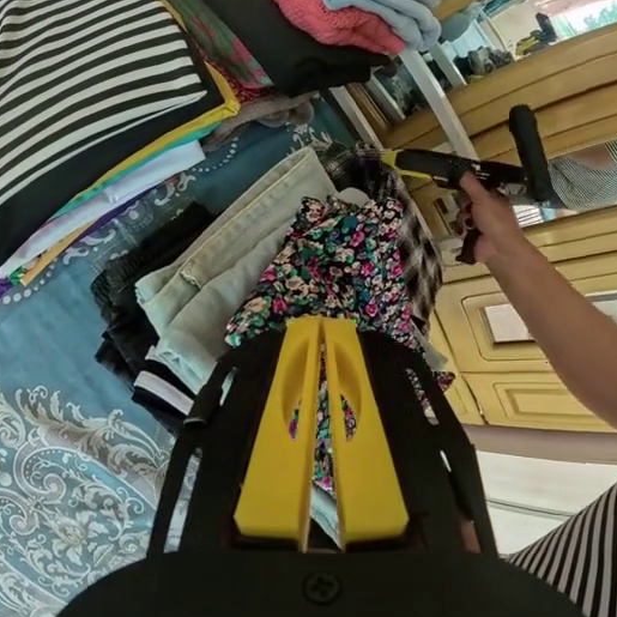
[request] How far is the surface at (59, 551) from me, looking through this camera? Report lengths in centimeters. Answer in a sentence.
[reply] The surface at (59, 551) is at a depth of 35.8 cm.
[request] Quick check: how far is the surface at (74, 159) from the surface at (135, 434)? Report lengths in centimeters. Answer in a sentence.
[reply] The distance from the surface at (74, 159) to the surface at (135, 434) is 41.4 cm.
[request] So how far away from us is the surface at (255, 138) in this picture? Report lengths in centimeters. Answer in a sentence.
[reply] In this image, the depth of the surface at (255, 138) is roughly 71.1 cm.
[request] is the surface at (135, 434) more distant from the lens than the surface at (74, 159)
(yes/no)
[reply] Yes.
